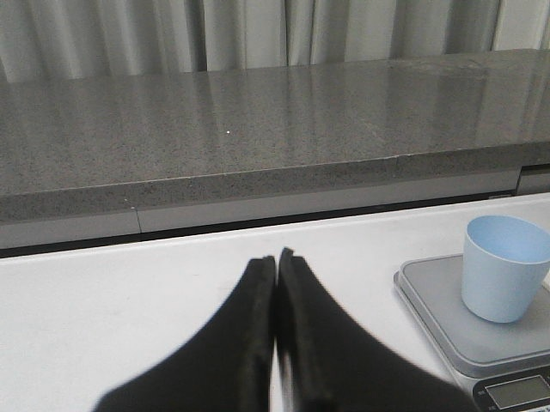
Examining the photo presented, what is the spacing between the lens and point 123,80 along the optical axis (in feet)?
3.467

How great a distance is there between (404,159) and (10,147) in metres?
0.615

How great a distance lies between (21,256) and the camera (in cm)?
58.7

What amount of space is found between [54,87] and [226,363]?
3.657 feet

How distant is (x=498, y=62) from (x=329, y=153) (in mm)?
740

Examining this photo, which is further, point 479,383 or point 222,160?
point 222,160

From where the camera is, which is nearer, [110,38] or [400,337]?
[400,337]

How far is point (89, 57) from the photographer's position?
3.536 ft

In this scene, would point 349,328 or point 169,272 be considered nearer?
point 349,328

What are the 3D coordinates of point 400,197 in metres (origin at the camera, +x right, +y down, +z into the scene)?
(0.193, 0.017, 0.655)

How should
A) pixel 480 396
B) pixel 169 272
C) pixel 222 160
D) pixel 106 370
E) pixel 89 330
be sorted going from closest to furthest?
pixel 480 396
pixel 106 370
pixel 89 330
pixel 169 272
pixel 222 160

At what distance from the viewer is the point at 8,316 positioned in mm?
483

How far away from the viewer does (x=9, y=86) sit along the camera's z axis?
3.408 ft

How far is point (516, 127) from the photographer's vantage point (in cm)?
68.7

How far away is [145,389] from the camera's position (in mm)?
61

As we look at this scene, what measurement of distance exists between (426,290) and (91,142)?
0.546 m

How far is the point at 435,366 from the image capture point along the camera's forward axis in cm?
40.6

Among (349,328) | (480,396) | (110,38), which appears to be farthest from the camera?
(110,38)

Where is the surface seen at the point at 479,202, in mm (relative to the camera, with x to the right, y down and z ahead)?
(324, 24, 673)

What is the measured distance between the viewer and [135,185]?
56.0 centimetres

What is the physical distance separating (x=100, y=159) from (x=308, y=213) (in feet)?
1.046

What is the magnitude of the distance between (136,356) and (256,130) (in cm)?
40.3

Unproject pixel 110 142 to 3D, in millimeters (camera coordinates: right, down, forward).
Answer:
(-266, -71, 683)
